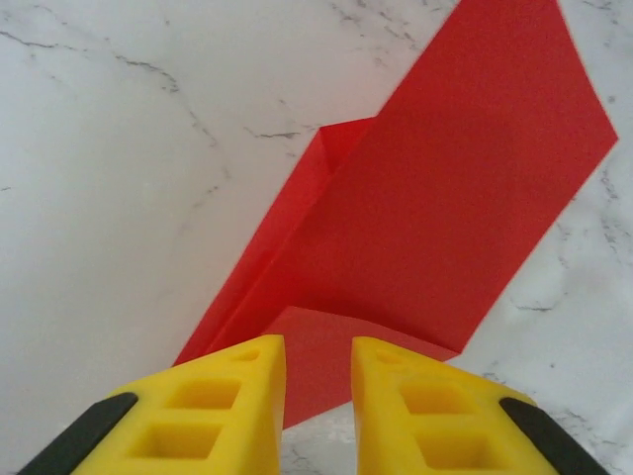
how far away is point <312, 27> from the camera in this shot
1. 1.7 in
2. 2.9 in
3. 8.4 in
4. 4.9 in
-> 4
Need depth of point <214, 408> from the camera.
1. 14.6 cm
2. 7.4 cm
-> 2
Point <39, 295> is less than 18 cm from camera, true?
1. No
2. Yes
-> 2
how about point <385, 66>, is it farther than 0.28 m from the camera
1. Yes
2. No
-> 2
